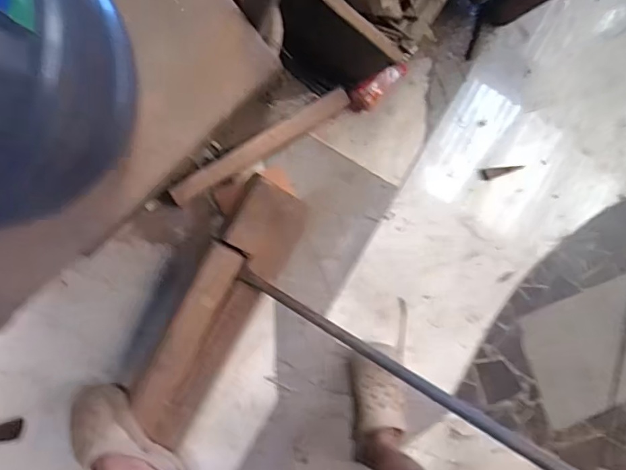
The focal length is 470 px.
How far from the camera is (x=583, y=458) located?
1105mm

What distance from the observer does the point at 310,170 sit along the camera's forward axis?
3.080ft

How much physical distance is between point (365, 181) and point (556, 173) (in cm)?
41.8

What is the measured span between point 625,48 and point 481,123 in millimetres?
354

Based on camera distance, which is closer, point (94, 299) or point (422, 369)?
point (94, 299)

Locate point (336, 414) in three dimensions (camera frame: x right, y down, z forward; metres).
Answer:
(0.050, 0.393, 1.020)

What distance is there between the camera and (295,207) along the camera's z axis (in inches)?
34.08

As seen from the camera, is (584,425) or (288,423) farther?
(584,425)

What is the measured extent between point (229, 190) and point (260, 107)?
17.1 cm

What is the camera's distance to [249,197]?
823 mm

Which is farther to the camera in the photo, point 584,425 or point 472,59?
point 584,425

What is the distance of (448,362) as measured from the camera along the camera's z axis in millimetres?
1034

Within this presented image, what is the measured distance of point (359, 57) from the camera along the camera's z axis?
0.85 m

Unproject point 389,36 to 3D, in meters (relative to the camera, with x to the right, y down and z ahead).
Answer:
(0.112, -0.293, 0.693)

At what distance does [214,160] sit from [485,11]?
61.3 cm

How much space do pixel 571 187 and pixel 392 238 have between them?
1.343 feet

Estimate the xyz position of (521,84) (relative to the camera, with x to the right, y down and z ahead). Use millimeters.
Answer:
(447, -324, 1017)

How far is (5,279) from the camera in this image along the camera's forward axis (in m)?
0.46

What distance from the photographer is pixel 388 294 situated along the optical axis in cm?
100.8

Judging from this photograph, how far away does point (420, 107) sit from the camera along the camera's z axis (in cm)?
96.7

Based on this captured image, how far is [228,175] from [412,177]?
1.258ft
